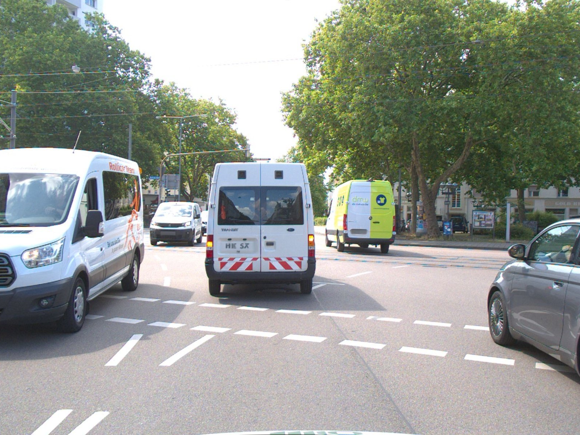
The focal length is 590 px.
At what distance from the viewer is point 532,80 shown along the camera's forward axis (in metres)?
34.8

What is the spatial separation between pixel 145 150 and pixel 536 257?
54.8 meters

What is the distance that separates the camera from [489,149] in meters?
50.5

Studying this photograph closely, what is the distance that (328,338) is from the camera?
7041mm

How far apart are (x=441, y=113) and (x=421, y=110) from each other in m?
1.50

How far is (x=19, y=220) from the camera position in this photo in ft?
23.8

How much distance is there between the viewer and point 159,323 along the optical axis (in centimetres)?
802

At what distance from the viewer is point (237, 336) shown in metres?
7.24

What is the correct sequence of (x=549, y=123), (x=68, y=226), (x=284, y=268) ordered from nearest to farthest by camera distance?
1. (x=68, y=226)
2. (x=284, y=268)
3. (x=549, y=123)

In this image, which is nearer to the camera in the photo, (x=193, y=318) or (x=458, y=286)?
(x=193, y=318)

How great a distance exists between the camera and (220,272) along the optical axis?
32.8 feet

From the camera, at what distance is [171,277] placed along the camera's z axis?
43.8 ft

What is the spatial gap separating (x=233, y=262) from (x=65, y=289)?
3.33m

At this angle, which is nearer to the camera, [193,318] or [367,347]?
[367,347]

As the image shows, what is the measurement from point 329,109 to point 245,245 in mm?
34165

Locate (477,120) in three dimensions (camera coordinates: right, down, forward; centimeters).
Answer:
(1171, -578, 3663)

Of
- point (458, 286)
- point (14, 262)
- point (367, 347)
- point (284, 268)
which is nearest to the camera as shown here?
point (367, 347)

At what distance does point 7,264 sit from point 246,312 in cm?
344

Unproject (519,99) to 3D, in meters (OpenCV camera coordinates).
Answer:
(13.93, -6.81, 35.66)

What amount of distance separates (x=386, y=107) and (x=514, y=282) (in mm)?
31492

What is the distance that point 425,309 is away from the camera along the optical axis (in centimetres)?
934

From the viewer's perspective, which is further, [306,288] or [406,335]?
[306,288]

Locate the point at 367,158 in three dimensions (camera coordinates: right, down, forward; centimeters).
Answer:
(804, -582, 6075)
